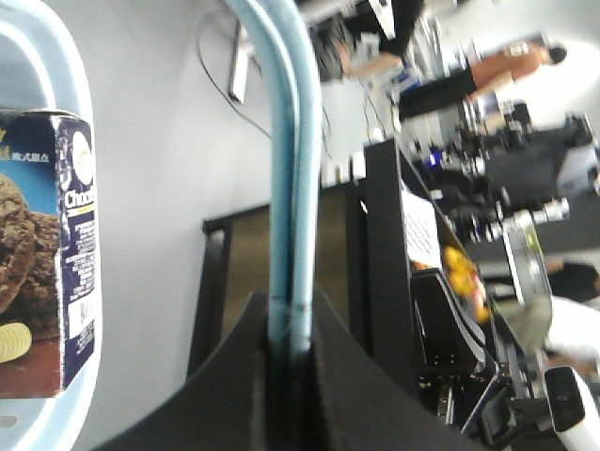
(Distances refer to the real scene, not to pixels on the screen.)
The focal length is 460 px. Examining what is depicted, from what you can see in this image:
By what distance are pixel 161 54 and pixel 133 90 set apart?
25.9 centimetres

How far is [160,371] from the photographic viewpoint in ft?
4.64

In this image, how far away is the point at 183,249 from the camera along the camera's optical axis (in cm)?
159.8

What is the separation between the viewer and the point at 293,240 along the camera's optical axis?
91 millimetres

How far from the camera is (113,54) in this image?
146.3 cm

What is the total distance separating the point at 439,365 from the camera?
0.40 m

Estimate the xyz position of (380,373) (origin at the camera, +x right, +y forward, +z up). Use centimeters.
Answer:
(1.5, 8.9, -2.8)

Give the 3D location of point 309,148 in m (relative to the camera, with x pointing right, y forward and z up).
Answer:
(0.002, 0.090, 0.015)

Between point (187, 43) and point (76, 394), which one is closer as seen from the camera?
point (76, 394)

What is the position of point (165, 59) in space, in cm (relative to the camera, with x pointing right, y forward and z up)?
(-49.8, 169.6, 61.6)

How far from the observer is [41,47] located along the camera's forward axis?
21.3cm

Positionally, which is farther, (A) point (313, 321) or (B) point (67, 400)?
(B) point (67, 400)

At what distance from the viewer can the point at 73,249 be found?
21.9cm

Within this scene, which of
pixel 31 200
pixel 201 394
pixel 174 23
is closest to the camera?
pixel 201 394

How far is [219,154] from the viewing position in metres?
1.87

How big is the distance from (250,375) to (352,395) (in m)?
0.02

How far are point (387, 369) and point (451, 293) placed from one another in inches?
3.93

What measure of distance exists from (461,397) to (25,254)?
0.29 metres

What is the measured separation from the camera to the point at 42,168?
206mm

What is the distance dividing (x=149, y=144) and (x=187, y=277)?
1.534 ft

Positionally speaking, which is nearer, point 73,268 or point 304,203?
point 304,203

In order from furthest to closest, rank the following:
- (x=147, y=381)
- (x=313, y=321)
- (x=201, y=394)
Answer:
(x=147, y=381)
(x=313, y=321)
(x=201, y=394)

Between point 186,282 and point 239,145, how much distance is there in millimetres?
710
